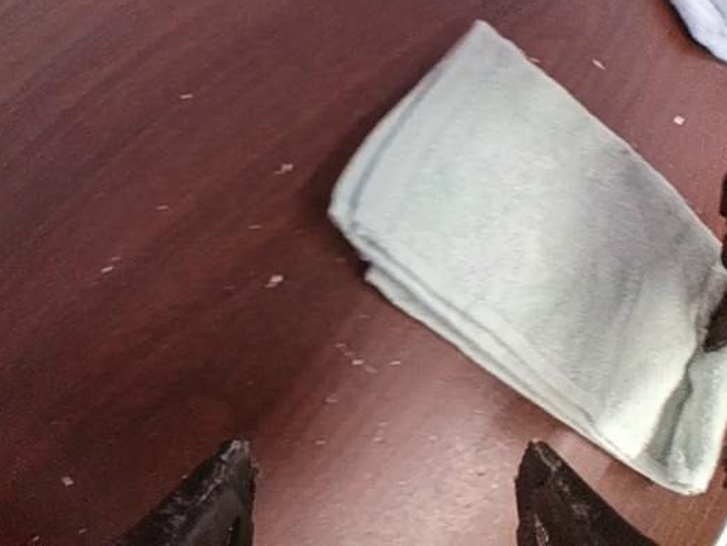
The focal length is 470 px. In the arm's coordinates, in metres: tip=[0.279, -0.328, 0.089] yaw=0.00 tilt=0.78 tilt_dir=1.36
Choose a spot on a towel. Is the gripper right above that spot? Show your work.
Towel: at (507, 221)
Spot straight below the gripper: (342, 431)
Gap right in the image ~ 0.066 m
Gap up in the image ~ 0.086 m
Image right, in the arm's axes = (cos(yaw), sin(yaw)) = (cos(0.00), sin(0.00)) = (1.000, 0.000)
Image up, in the arm's axes = (-sin(yaw), cos(yaw)) = (0.000, 1.000)
Move = gap right * image right + gap up * image up = 0.066 * (1.000, 0.000) + 0.086 * (0.000, 1.000) = (0.066, 0.086) m
New position = tip + move = (0.279, -0.328) + (0.066, 0.086) = (0.345, -0.242) m
Distance to move = sqrt(0.066**2 + 0.086**2) = 0.108 m
Lined up (within 0.02 m)? 0.108 >= 0.02, so no
